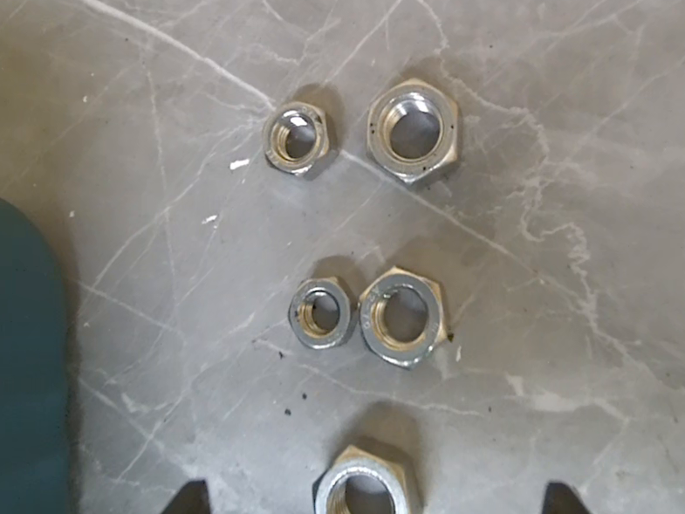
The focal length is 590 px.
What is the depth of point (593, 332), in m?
0.146
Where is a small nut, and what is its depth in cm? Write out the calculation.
Pixel: (402, 352)
Opposite edges: (367, 345), (440, 287)
Apparent span = sqrt((440 - 367)^2 + (345 - 287)^2) = 93 px
Physical span: about 2.3 cm
Depth = focal length * physical span / apparent span = 590 * 2.3 / 93 = 14.6 cm
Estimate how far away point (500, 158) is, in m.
0.158
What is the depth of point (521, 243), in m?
0.153
